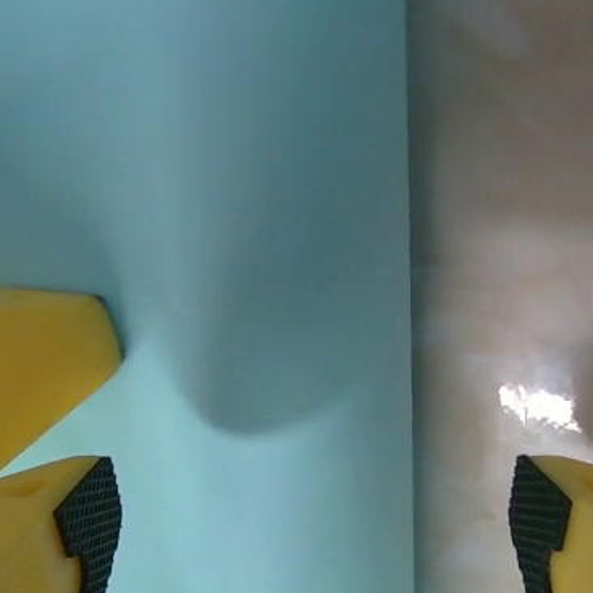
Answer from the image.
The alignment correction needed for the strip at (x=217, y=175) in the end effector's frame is two centimetres left and four centimetres up.
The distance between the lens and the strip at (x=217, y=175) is eleven centimetres.
